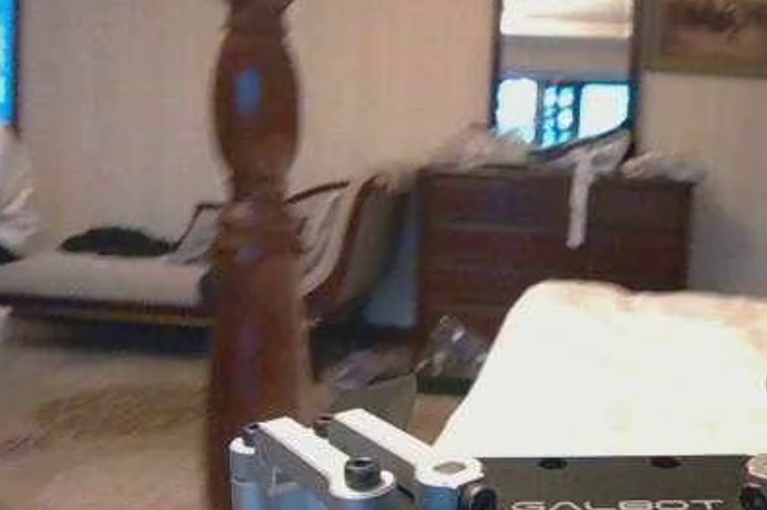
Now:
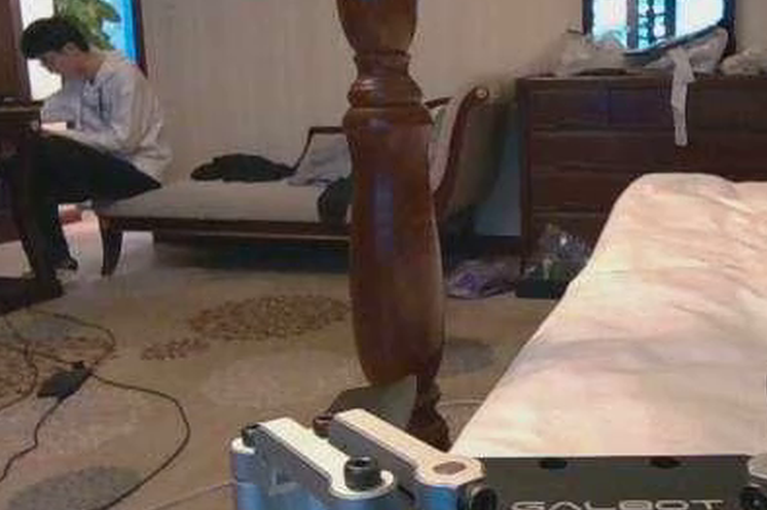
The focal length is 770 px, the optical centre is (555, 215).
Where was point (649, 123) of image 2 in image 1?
[550, 220]
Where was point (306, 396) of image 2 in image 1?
[162, 505]
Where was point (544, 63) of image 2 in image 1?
[447, 153]
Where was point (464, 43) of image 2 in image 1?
[367, 128]
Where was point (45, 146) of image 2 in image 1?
out of view
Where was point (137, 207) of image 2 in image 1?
out of view
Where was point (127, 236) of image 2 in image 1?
out of view
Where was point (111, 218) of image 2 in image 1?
out of view
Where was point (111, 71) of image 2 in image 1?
out of view
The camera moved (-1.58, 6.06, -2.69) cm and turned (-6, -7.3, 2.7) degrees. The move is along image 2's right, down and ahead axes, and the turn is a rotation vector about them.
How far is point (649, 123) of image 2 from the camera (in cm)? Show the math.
Match in image 1: (550, 220)
Lens distortion: small
With the camera's turn undone = (550, 220) rotated by (6, 7.3, -2.7) degrees = (647, 137)
Disparity in y = 137 - 123 = 14 px
Pixels from centre = 137 - 215 = -78 px
Depth = (focal length · move down - pixels from centre · move ahead) / disparity = (770 · 6.06 - (-78) · (-2.69)) / 14 = (4666.2 - 209.82) / 14 = 4456.38 / 14 = 318.3 cm
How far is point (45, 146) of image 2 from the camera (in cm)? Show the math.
Match in image 1: out of view, so can't triangulate
Depth by eye ≈ 311.6 cm
